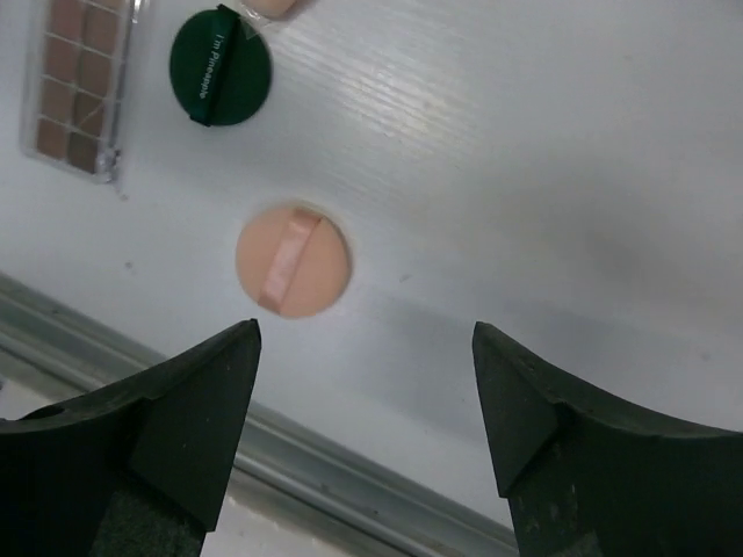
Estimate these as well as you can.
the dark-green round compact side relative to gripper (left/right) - Left
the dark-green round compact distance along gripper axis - 0.129m
